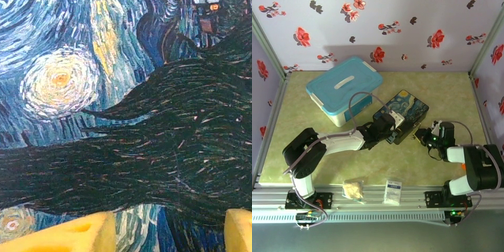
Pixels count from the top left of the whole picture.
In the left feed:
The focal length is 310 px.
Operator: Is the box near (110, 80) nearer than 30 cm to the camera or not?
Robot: yep
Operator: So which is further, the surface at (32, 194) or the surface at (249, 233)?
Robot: the surface at (32, 194)
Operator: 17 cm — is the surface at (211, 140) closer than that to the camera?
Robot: yep
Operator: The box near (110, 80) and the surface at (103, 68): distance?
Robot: approx. 0.6 cm
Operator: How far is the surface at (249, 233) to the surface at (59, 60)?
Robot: approx. 9.9 cm
